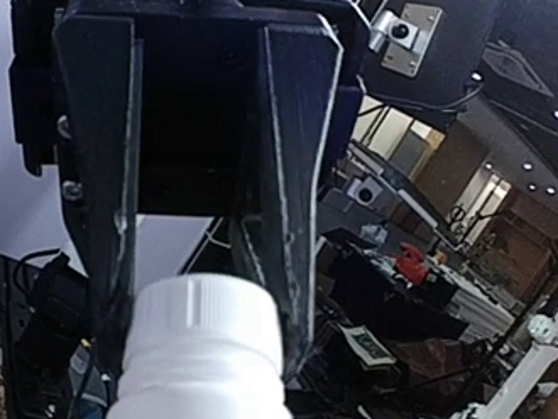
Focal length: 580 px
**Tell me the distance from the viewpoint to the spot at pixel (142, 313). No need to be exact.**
About 10 cm.

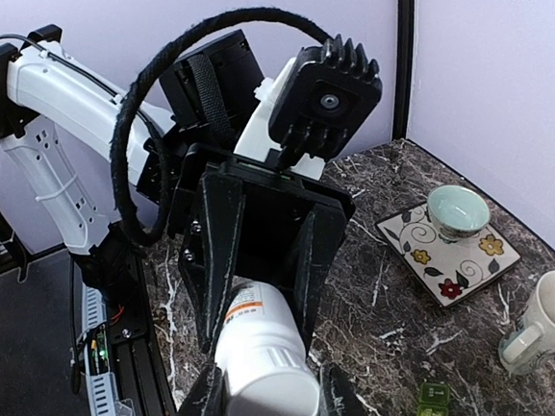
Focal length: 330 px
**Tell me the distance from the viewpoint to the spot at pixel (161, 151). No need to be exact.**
About 25 cm.

